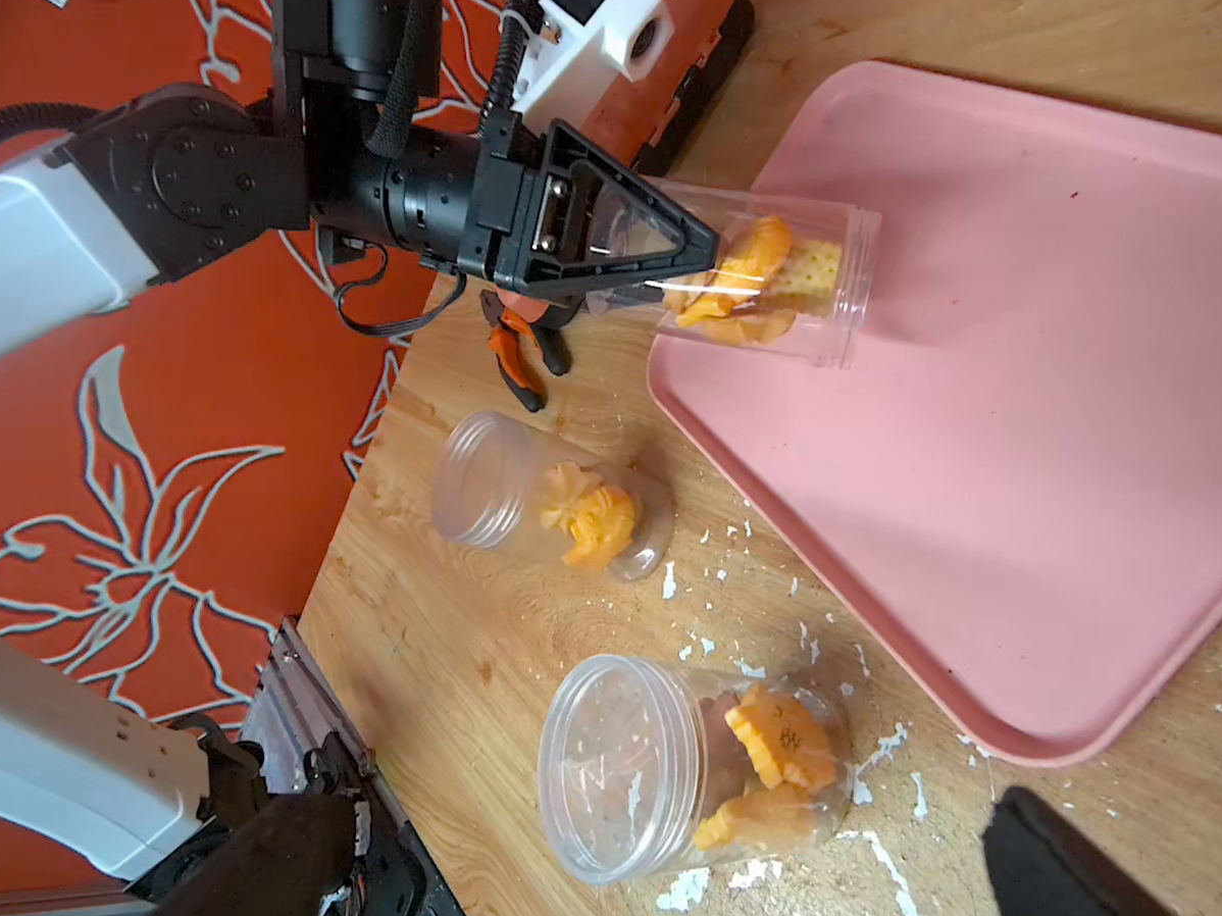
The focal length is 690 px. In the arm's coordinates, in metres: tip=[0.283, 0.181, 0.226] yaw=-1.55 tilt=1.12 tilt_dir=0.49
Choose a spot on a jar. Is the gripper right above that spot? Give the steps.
Jar: at (689, 764)
Spot straight below the gripper: (1079, 820)
Gap right in the picture ≈ -0.079 m
Gap up in the picture ≈ 0.014 m
Picture right, in the arm's axes = (cos(yaw), sin(yaw)) = (cos(-1.55), sin(-1.55)) = (0.021, -1.000)
Picture up, in the arm's axes = (-sin(yaw), cos(yaw)) = (1.000, 0.021)
Move = gap right · picture right + gap up · picture up = -0.079 · (0.021, -1.000) + 0.014 · (1.000, 0.021) = (0.012, 0.079) m
New position = tip + move = (0.283, 0.181) + (0.012, 0.079) = (0.295, 0.260) m
Distance to move = √(0.012² + 0.079²) = 0.080 m
Lined up (within 0.02 m)? 0.080 ≥ 0.02, so no
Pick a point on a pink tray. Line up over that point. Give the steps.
Pink tray: at (1171, 313)
Spot straight below the gripper: (1079, 820)
Gap right in the picture ≈ 0.070 m
Gap up in the picture ≈ 0.160 m
Picture right, in the arm's axes = (cos(yaw), sin(yaw)) = (cos(-1.55), sin(-1.55)) = (0.021, -1.000)
Picture up, in the arm's axes = (-sin(yaw), cos(yaw)) = (1.000, 0.021)
Move = gap right · picture right + gap up · picture up = 0.070 · (0.021, -1.000) + 0.160 · (1.000, 0.021) = (0.161, -0.067) m
New position = tip + move = (0.283, 0.181) + (0.161, -0.067) = (0.444, 0.114) m
Distance to move = √(0.161² + (-0.067)²) = 0.174 m
Lined up already (within 0.02 m)? 0.174 ≥ 0.02, so no
